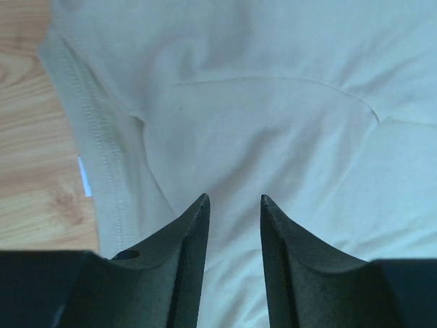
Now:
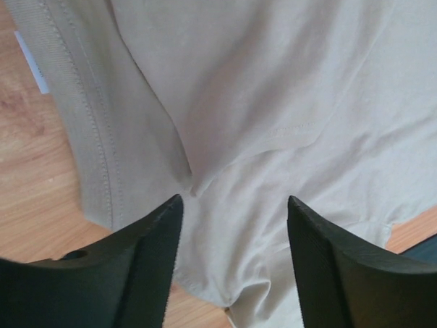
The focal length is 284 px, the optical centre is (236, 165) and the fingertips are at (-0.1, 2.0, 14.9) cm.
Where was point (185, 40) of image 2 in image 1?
[194, 166]
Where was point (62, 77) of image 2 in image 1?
[102, 187]
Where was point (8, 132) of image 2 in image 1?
[56, 220]
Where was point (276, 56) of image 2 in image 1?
[263, 183]
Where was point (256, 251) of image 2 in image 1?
out of view
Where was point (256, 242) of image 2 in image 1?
[238, 327]
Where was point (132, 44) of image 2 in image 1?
[154, 169]
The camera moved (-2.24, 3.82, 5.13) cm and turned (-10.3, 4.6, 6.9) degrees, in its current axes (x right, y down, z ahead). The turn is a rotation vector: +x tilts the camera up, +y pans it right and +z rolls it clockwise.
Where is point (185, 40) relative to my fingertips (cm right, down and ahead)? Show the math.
Same point in image 1: (194, 166)
Lens distortion: small
Corrected for the turn = (194, 166) rotated by (10.3, -4.6, -6.9) degrees = (167, 121)
Shift in y = 121 - 40 = 81 px
Pixels from centre = 121 - 165 = -44 px
Depth = (focal length × move down - pixels from centre × move ahead) / shift = (284 × 3.82 - (-44) × 5.13) / 81 = (1084.88 - (-225.72)) / 81 = 1310.6 / 81 = 16.2 cm
Right of the camera = (x - centre x) × depth / focal length = (185 - 236) × 16.2 / 284 = -2.9 cm
Down from the camera = (y - centre y) × depth / focal length = (40 - 165) × 16.2 / 284 = -7.1 cm
Offset = (right, down, depth) - fingertips = (-2.9, -7.1, 16.2) - (-0.1, 2.0, 14.9) = (-2.8, -9.1, 1.3) cm
Is that point where the fingertips would close? no
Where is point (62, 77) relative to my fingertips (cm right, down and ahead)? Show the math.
Same point in image 1: (102, 187)
Lens distortion: small
Corrected for the turn = (102, 187) rotated by (10.3, -4.6, -6.9) degrees = (74, 154)
Shift in y = 154 - 77 = 77 px
Pixels from centre = 154 - 165 = -11 px
Depth = (focal length × move down - pixels from centre × move ahead) / shift = (284 × 3.82 - (-11) × 5.13) / 77 = (1084.88 - (-56.43)) / 77 = 1141.31 / 77 = 14.8 cm
Right of the camera ≈ -9.2 cm
Down from the camera ≈ -4.7 cm
Offset = (right, down, depth) - fingertips = (-9.2, -4.7, 14.8) - (-0.1, 2.0, 14.9) = (-9.1, -6.7, -0.1) cm
Is that point where the fingertips would close? no
